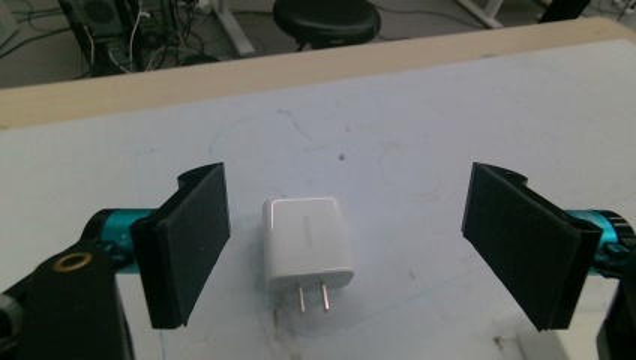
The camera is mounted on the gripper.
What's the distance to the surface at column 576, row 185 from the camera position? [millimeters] approx. 271 mm
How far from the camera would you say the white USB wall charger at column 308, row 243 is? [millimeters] approx. 176 mm
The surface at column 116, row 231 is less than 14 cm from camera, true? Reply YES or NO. YES
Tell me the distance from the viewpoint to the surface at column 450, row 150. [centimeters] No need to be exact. approx. 28 cm
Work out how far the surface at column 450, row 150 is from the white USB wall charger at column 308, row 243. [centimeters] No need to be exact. approx. 17 cm
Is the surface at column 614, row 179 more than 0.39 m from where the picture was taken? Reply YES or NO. NO
